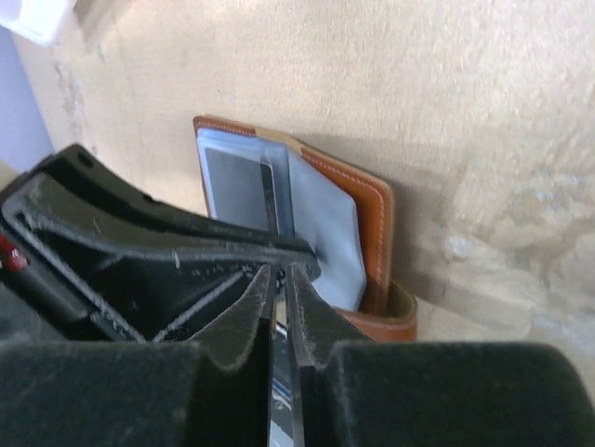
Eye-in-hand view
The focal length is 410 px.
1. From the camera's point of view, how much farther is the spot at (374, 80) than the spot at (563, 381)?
About 12 centimeters.
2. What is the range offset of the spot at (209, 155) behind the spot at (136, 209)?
About 8 centimeters.
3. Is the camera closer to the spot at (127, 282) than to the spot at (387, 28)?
No.
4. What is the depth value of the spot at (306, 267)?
About 19 centimeters.
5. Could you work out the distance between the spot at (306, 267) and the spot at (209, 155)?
About 11 centimeters.
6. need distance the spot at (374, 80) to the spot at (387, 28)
About 2 centimeters.
